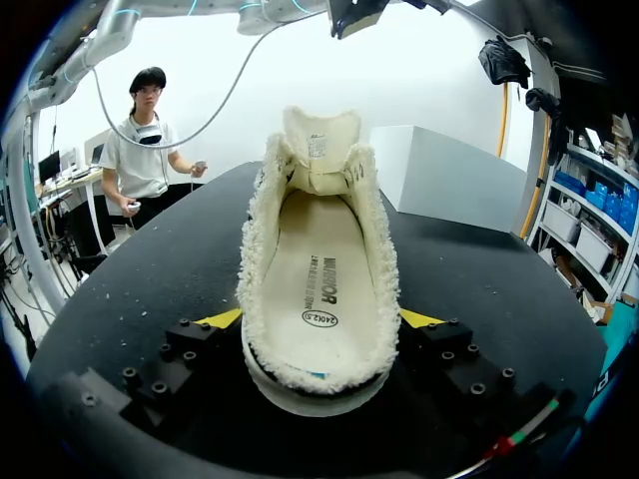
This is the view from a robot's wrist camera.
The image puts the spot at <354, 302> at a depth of 11 centimetres.
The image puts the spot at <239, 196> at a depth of 33 centimetres.
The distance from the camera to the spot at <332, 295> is 11 centimetres.
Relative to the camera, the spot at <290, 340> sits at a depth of 8 centimetres.
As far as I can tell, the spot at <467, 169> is 27 centimetres from the camera.
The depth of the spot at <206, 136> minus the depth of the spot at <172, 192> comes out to 25 centimetres.
